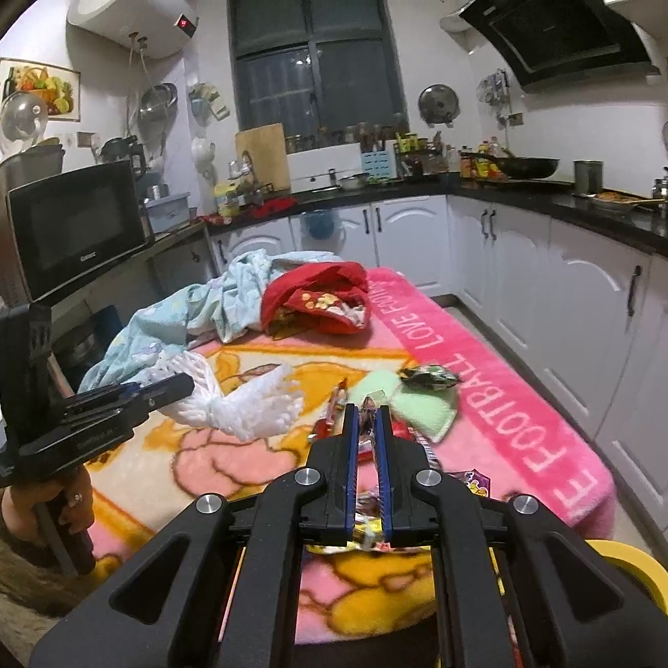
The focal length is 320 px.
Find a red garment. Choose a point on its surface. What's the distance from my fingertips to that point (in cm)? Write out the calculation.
Where the fingertips would meet: at (369, 424), depth ≈ 12.9 cm
Red garment: at (324, 295), depth ≈ 54.6 cm
Ahead = object depth − fingertip depth = 54.6 − 12.9 = 41.7 cm
Right of the fingertips ≈ -7.5 cm
Down from the fingertips ≈ -10.9 cm
Total distance = √(ahead² + right² + down²) = √(41.7² + (-7.5)² + (-10.9)²) = 43.7 cm
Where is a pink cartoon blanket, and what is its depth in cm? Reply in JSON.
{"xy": [507, 434], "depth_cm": 32.9}
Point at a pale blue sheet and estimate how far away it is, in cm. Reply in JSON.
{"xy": [224, 304], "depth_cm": 60.9}
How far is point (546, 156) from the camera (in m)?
1.288
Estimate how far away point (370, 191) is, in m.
1.528
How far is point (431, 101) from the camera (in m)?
1.674
